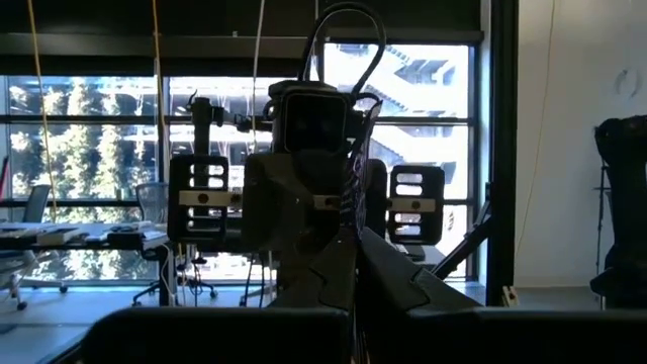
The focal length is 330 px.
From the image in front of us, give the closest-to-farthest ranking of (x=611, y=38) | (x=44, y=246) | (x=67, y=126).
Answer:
(x=44, y=246) < (x=611, y=38) < (x=67, y=126)

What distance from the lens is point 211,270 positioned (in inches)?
121.35

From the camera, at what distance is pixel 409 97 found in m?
3.32

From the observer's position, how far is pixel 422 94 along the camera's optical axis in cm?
332.0

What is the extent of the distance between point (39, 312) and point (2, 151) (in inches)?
61.51

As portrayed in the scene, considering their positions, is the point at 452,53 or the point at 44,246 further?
the point at 452,53

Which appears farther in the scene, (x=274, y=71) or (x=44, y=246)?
(x=274, y=71)

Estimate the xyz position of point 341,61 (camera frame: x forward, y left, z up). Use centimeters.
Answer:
(321.2, -14.5, 122.2)

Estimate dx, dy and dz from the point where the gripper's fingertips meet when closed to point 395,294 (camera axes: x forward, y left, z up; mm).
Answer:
(-43, -4, -3)

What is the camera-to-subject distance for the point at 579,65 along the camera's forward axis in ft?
8.83

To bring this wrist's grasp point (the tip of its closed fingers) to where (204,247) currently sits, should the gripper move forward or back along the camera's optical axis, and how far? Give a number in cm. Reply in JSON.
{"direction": "forward", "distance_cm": 10.7}

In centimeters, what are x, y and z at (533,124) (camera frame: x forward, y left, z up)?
(275.2, -175.4, 51.4)

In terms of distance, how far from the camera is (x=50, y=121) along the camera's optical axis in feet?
10.10

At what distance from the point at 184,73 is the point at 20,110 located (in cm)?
157.8

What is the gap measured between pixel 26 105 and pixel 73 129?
0.45 m

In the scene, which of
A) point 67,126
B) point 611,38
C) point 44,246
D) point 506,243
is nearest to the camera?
point 506,243

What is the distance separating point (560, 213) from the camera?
2.84m

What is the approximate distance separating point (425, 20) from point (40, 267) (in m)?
4.45

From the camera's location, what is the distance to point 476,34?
3184 mm

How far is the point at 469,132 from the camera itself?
11.020ft

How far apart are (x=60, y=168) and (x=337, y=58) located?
2.89 m

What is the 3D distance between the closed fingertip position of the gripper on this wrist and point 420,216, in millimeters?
140

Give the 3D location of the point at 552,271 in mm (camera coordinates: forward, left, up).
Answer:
(2895, -2021, -769)

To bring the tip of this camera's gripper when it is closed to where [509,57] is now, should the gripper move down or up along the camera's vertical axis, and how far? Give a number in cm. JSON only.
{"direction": "up", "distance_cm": 24.5}

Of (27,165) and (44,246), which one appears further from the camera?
(27,165)

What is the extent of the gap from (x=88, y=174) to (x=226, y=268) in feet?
5.37

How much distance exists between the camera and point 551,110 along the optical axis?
2.73 m
